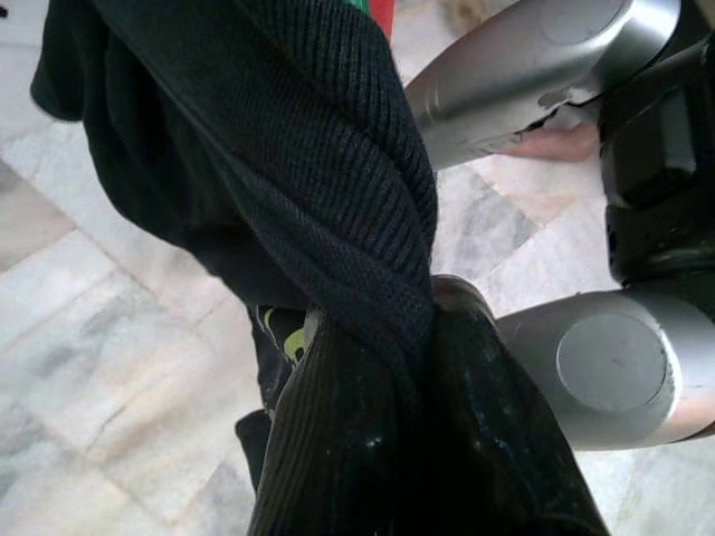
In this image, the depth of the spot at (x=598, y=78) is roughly 11.3 in.
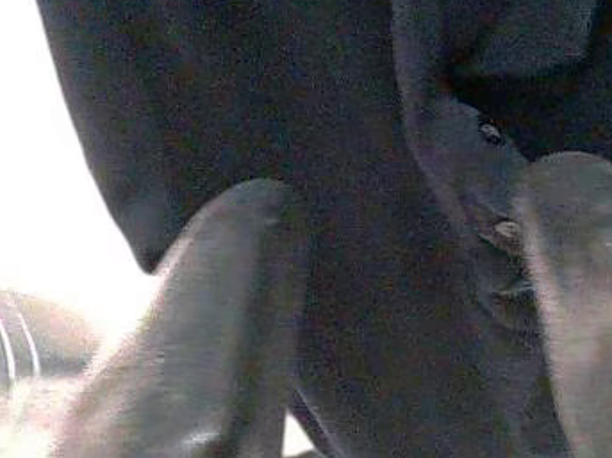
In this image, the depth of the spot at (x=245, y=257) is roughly 3.0 in.
